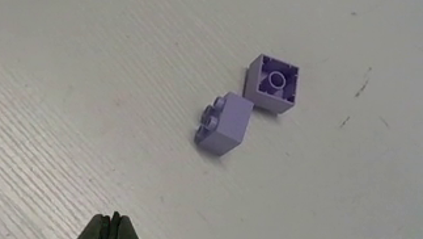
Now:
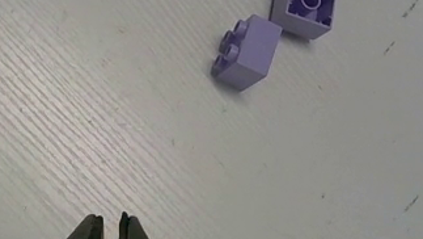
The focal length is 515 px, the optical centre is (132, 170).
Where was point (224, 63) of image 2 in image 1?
[205, 132]
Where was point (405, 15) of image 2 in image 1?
[357, 94]
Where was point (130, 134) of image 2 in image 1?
[125, 191]
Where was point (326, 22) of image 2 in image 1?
[291, 100]
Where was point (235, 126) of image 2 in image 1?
[215, 186]
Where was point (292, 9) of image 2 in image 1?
[262, 88]
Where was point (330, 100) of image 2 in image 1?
[297, 165]
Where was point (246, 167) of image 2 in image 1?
[226, 222]
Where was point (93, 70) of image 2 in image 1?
[94, 136]
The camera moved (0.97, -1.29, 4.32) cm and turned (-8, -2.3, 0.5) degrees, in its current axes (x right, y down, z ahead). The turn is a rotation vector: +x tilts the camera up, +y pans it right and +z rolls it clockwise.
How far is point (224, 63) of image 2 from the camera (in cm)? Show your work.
Same point in image 1: (205, 132)
Lens distortion: small
Without the rotation = (205, 132) rotated by (8, 2.3, -0.5) degrees = (227, 57)
Parallax in y = 57 - 63 = -6 px, too small to triangulate
Depth ~ 29.7 cm
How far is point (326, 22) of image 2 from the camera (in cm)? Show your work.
Same point in image 1: (291, 100)
Lens distortion: small
Without the rotation = (291, 100) rotated by (8, 2.3, -0.5) degrees = (318, 22)
Parallax in x = 318 - 326 = -8 px, too small to triangulate
Depth ~ 30.9 cm
